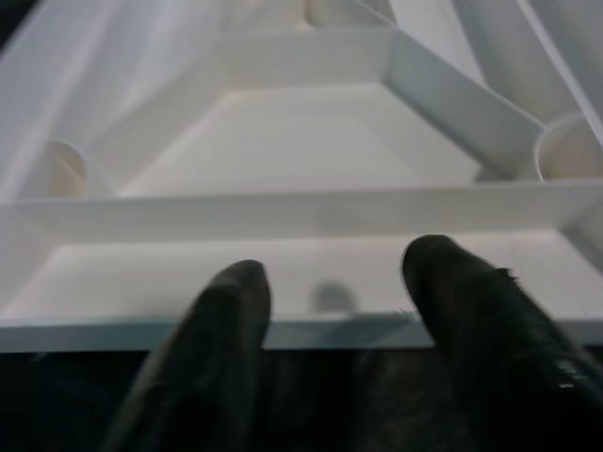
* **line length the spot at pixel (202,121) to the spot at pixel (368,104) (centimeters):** 9.3
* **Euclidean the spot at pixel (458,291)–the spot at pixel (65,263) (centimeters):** 16.6
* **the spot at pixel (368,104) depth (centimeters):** 21.1
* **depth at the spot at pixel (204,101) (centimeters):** 21.6
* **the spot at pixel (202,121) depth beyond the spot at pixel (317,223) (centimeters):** 5.4
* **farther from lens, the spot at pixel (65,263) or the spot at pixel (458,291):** spot at pixel (65,263)
